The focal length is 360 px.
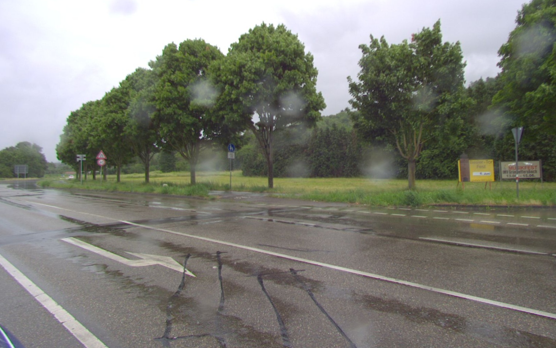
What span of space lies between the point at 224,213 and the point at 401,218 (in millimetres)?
7538

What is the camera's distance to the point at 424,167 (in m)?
43.3

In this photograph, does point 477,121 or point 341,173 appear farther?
point 341,173

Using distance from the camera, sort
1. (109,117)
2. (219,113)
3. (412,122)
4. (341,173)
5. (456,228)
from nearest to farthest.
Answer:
(456,228) < (412,122) < (219,113) < (109,117) < (341,173)

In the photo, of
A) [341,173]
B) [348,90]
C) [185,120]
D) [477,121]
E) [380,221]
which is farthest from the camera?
[341,173]

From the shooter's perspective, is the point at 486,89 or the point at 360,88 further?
the point at 486,89

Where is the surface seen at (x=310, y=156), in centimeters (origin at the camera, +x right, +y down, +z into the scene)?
(569, -286, 6196)

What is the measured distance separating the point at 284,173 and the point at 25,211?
5103cm

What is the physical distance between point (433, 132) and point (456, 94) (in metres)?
2.31

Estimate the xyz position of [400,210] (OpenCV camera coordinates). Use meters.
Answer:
(5.17, 1.50, 15.00)

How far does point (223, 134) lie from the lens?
2900cm

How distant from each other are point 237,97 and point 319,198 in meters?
7.99

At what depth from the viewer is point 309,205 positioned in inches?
657

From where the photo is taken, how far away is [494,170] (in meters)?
21.3

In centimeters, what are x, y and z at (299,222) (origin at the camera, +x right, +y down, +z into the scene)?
(63, 135, 1054)

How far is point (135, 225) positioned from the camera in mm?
9981

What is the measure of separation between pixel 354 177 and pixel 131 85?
32515mm

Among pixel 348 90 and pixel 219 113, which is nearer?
pixel 348 90

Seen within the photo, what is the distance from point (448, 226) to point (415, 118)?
6910mm

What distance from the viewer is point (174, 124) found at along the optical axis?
27.8m

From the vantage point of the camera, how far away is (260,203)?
18.3 meters

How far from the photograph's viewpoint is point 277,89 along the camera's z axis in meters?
21.4

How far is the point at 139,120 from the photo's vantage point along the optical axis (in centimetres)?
2975
